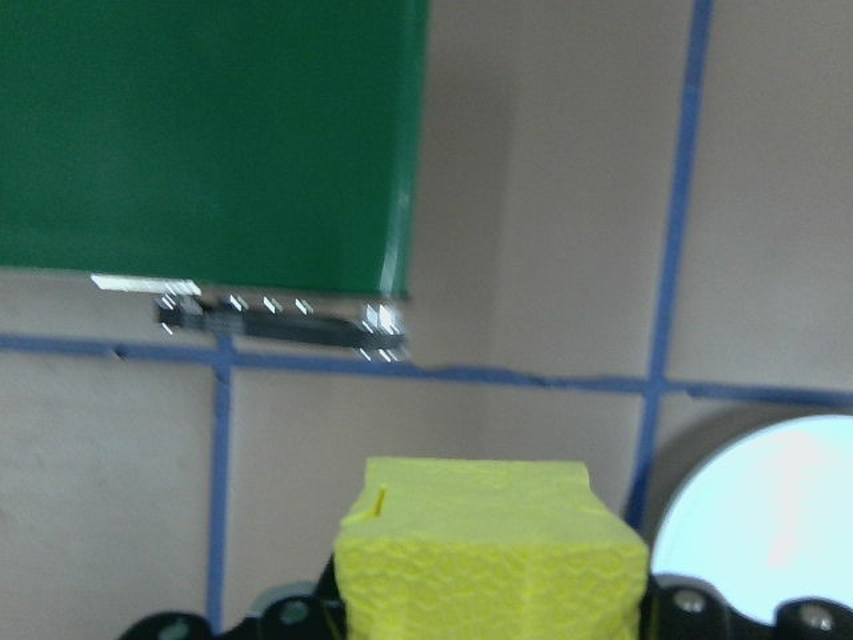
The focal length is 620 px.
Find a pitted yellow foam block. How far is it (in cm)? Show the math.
Location: (457, 550)
Opposite edges: (335, 549), (647, 549)
Span in the image = 647 − 335 = 312 px
Actual span ≈ 5.8 cm
Distance from the camera = focal length × actual span ÷ span in the image = 620 × 5.8 ÷ 312 = 11.5 cm
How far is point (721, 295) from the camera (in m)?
0.34
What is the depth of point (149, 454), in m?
0.36
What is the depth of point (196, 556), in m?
0.37
